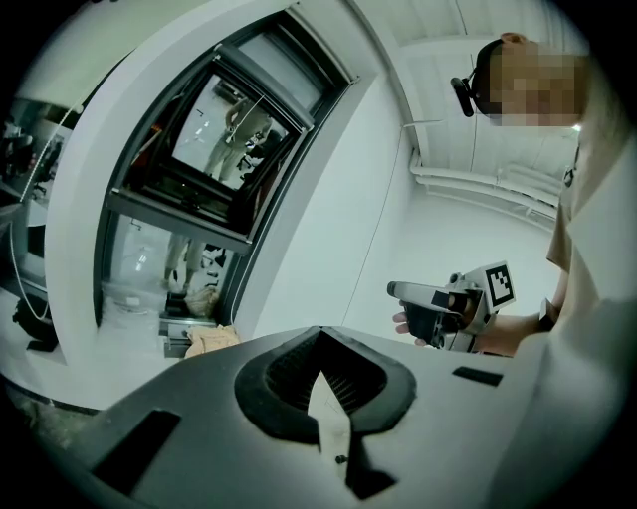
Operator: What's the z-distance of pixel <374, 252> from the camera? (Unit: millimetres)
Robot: about 1329 millimetres
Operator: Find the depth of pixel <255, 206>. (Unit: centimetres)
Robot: about 88.3 centimetres
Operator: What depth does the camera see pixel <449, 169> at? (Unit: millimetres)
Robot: about 1188 millimetres
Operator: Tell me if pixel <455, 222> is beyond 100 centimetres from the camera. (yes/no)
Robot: yes
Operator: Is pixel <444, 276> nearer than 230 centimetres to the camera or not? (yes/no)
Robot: yes
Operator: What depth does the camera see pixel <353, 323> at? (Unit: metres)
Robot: about 1.496 metres
